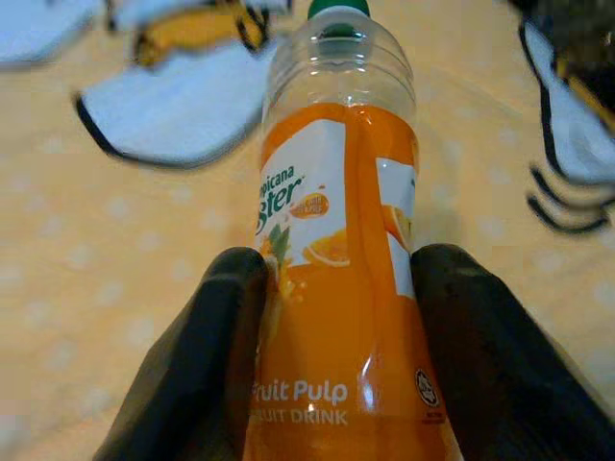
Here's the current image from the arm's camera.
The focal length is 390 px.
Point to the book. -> not in this picture
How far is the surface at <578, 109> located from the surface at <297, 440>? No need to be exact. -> 9 inches
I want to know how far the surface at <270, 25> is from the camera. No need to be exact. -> 11 inches
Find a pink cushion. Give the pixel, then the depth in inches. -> not in view
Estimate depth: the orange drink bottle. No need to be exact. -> 4 inches
